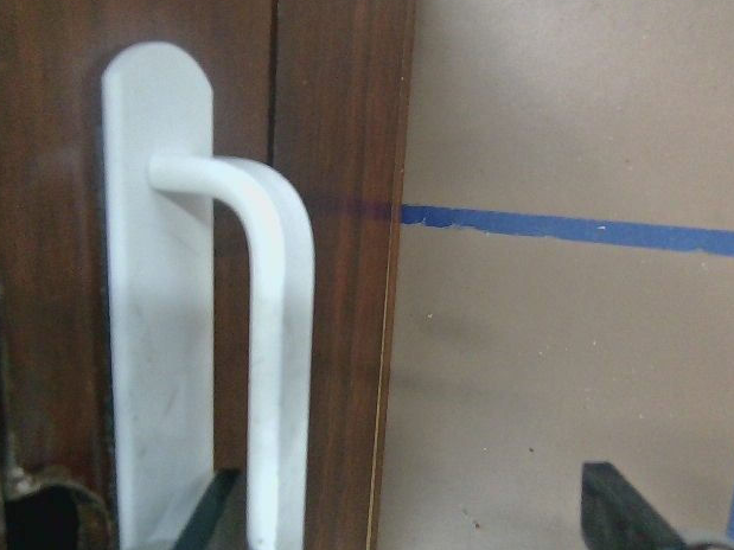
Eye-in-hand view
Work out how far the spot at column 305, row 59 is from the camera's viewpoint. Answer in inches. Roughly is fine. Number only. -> 7
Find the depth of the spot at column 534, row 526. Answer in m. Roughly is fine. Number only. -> 0.26
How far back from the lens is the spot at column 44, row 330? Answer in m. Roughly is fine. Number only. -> 0.10
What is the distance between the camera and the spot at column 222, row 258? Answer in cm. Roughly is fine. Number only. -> 14
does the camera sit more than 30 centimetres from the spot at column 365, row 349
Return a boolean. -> false
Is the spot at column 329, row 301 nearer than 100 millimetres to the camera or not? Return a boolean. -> false
